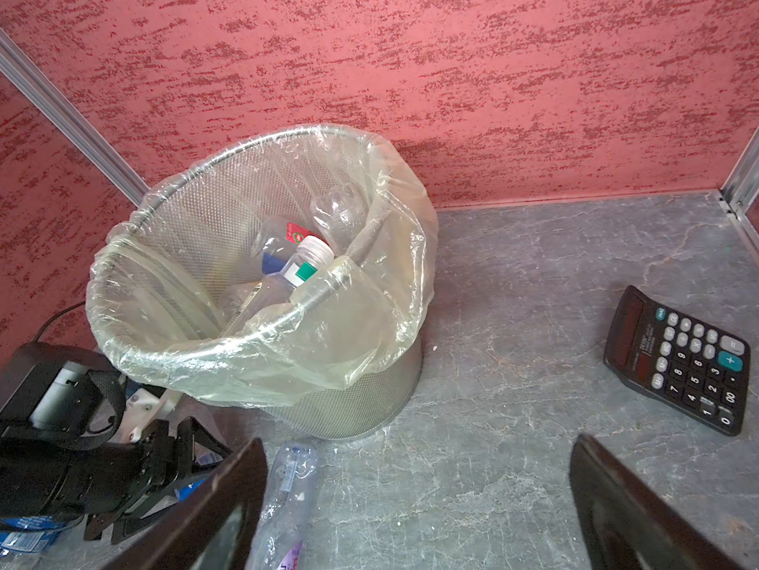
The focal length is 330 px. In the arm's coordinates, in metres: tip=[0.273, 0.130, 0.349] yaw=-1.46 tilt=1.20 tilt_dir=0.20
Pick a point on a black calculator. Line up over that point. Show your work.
Black calculator: at (683, 362)
Spot straight below the gripper: (490, 552)
Error right in the picture ≈ 0.247 m
Error up in the picture ≈ 0.160 m
Picture right, in the arm's axes = (cos(yaw), sin(yaw)) = (cos(-1.46), sin(-1.46)) = (0.111, -0.994)
Picture up, in the arm's axes = (-sin(yaw), cos(yaw)) = (0.994, 0.111)
Move = error right * picture right + error up * picture up = 0.247 * (0.111, -0.994) + 0.160 * (0.994, 0.111) = (0.186, -0.228) m
Goal = tip + move = (0.273, 0.130) + (0.186, -0.228) = (0.459, -0.098) m
Length of the move = sqrt(0.186^2 + (-0.228)^2) = 0.294 m
Lined up to begin with (within 0.02 m)? 0.294 >= 0.02, so no
